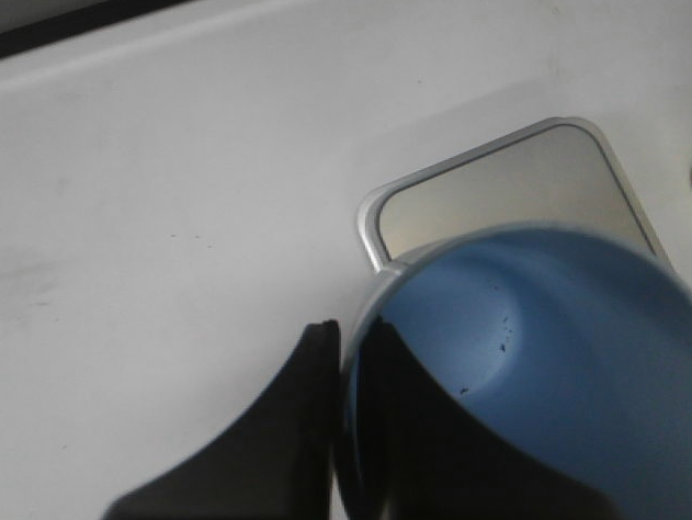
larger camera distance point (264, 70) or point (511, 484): point (264, 70)
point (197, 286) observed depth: 0.31 meters
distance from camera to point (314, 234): 0.31 meters
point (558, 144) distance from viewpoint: 0.29 meters
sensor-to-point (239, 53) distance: 0.32 meters
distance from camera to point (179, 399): 0.30 meters
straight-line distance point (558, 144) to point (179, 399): 0.25 meters
